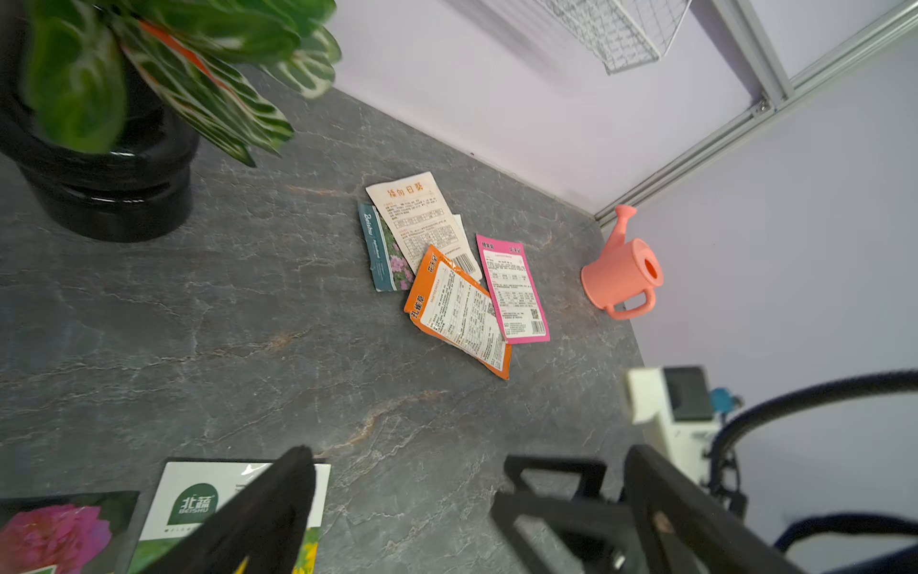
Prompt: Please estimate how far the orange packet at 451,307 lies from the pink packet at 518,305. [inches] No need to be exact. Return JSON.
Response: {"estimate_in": 5}

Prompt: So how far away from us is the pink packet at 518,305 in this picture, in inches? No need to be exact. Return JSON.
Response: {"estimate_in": 20}

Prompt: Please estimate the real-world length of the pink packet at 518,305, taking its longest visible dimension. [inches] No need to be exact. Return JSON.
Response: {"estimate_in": 7}

